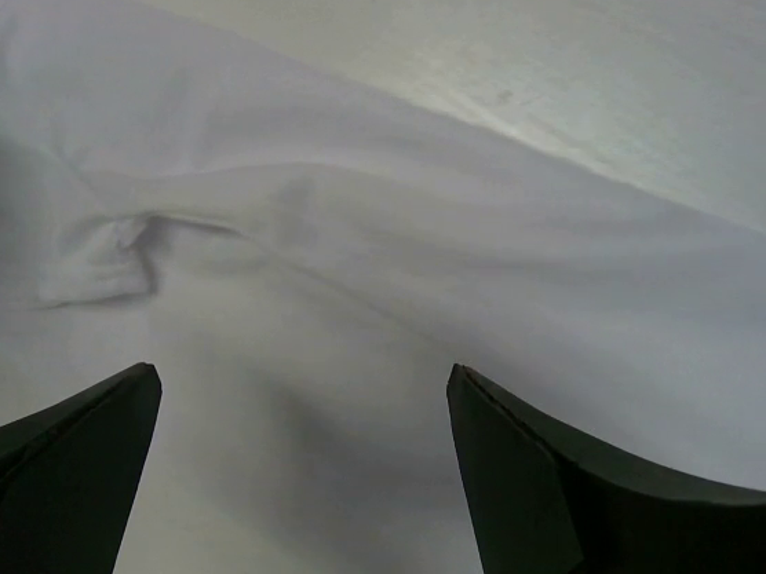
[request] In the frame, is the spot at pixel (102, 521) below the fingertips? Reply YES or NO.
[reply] YES.
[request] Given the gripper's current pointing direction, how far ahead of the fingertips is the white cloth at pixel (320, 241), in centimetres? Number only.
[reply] 9.0
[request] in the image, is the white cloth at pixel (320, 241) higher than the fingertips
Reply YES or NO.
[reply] YES.
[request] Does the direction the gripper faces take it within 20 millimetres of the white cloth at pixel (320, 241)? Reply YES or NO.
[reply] NO.
